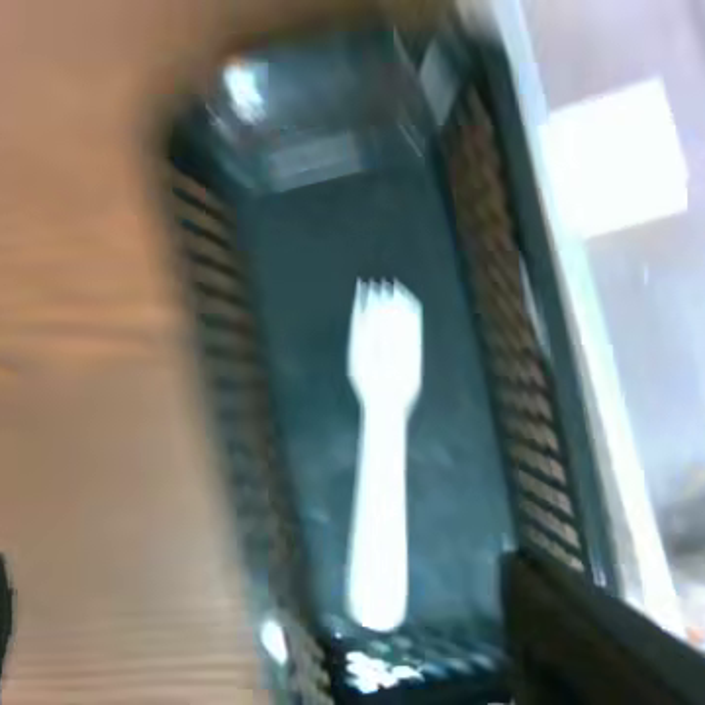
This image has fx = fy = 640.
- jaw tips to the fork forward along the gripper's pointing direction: 18 cm
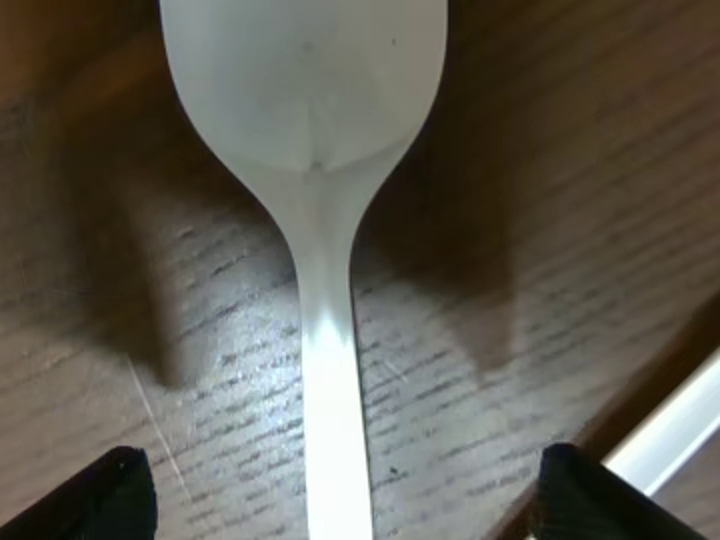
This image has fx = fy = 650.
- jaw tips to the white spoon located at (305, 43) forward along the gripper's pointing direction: 2 cm
